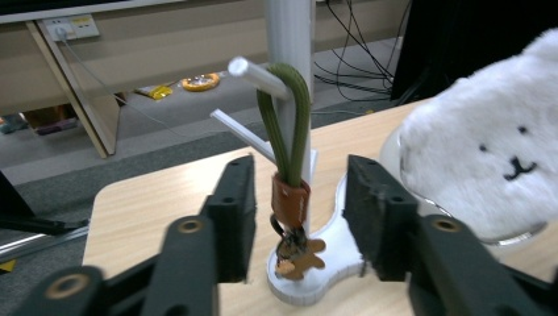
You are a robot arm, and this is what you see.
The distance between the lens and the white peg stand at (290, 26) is 0.12 m.
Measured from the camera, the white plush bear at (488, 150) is 0.21 m away.
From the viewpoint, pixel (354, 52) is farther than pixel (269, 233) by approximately 1.88 m.
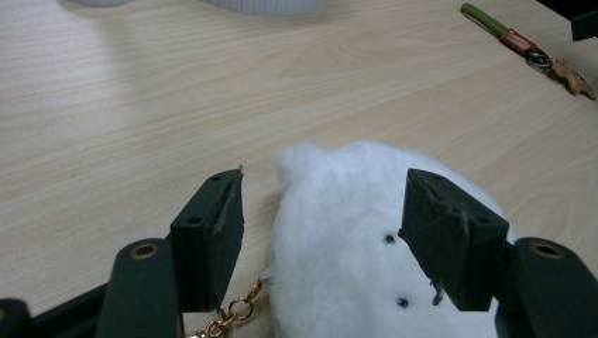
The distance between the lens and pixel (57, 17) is 0.21 m.
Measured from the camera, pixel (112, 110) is 0.17 m away.
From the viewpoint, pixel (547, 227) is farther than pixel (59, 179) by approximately 0.06 m.
